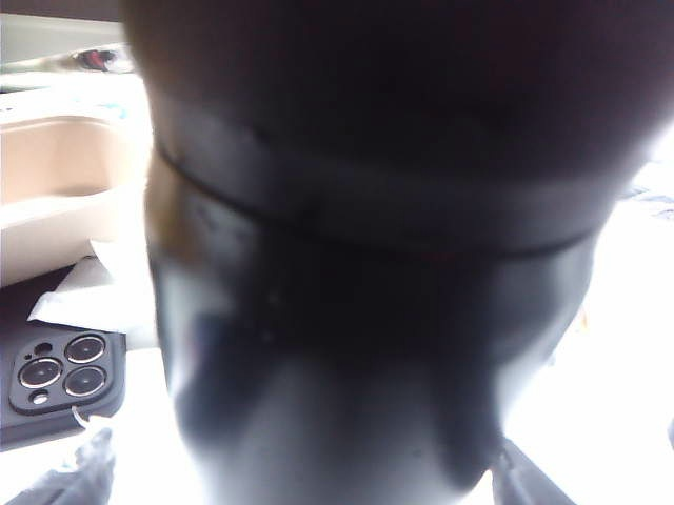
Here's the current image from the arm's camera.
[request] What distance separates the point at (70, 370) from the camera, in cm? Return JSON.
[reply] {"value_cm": 21.4}
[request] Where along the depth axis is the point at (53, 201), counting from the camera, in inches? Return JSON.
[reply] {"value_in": 12.5}
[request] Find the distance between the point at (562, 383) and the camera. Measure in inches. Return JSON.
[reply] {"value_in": 10.5}
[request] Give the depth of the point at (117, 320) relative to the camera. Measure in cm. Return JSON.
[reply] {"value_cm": 24.0}
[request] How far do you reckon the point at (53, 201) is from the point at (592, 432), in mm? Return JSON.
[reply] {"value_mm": 349}
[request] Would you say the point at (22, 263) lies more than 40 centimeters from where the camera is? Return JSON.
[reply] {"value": false}
